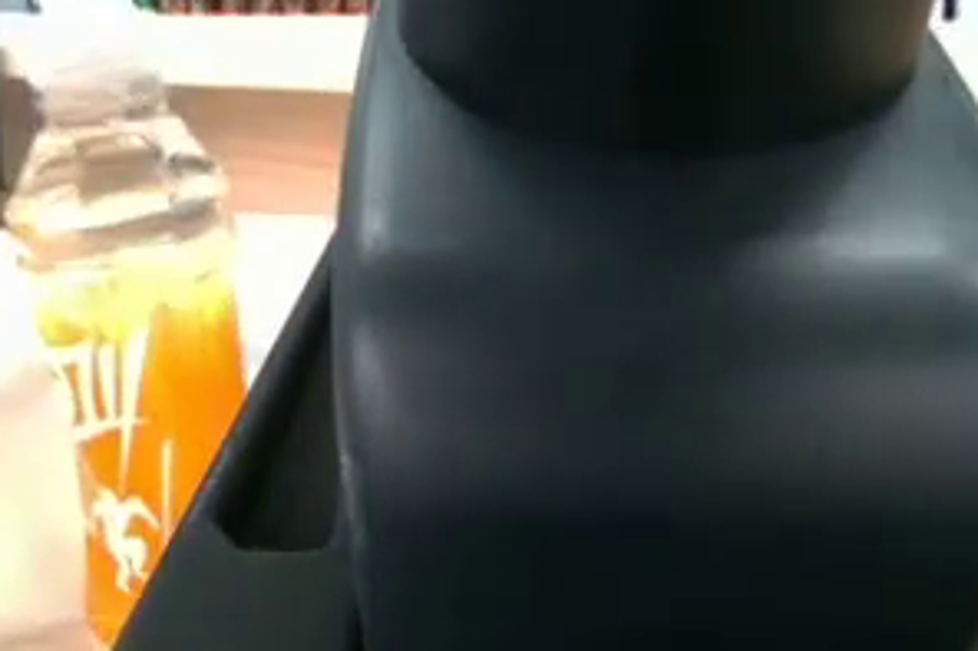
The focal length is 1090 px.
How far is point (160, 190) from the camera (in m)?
0.31
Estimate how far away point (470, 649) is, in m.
0.06
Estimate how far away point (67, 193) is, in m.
0.31
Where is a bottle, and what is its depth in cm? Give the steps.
Position in the image: (120, 219)
Edges: (50, 357), (234, 319)
Size in the image = √((234 − 50)² + (357 − 319)²) = 188 px
Actual size ≈ 5.4 cm
Depth = focal length × actual size / size in the image = 1090 × 5.4 / 188 = 31.3 cm
